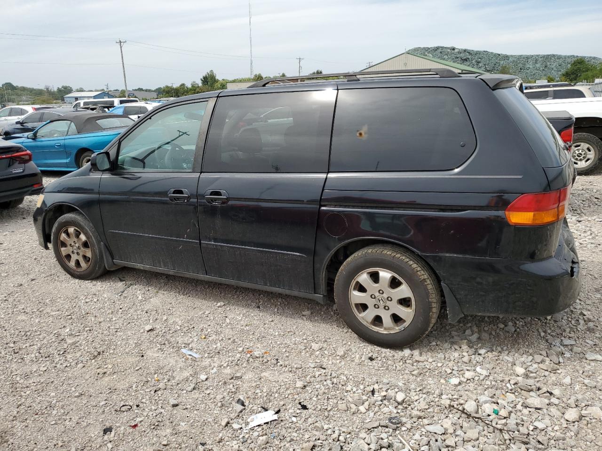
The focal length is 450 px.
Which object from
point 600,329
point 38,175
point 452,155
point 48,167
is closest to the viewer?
point 452,155

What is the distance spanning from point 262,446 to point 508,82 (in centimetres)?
282

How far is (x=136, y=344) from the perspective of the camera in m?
3.53

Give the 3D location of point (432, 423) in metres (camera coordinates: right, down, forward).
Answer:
(0.75, 1.14, 2.58)

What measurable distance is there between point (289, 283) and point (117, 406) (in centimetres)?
145

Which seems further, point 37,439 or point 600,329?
point 600,329

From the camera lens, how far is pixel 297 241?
3383 millimetres

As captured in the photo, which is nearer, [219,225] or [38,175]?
[219,225]

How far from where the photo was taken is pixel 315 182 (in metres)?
3.25

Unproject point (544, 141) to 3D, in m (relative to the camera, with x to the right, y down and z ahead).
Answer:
(1.53, -0.53, 2.84)

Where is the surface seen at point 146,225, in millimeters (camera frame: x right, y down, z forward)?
(-1397, -2, 4082)

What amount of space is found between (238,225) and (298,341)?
1.02 metres

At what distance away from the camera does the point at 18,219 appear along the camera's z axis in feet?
25.2

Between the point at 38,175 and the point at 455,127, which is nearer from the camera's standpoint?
the point at 455,127

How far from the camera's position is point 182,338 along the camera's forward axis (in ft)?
11.8

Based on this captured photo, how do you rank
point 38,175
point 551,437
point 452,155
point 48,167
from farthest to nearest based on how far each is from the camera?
point 48,167
point 38,175
point 452,155
point 551,437

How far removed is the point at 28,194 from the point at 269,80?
5.87m

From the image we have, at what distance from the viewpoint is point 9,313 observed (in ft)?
13.5

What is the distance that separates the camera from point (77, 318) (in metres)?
3.96

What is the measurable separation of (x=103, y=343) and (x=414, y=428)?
2.42 m

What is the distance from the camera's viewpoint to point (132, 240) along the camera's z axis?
423cm

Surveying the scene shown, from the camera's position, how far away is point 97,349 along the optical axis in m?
3.46

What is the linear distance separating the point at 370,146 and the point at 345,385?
5.31 feet
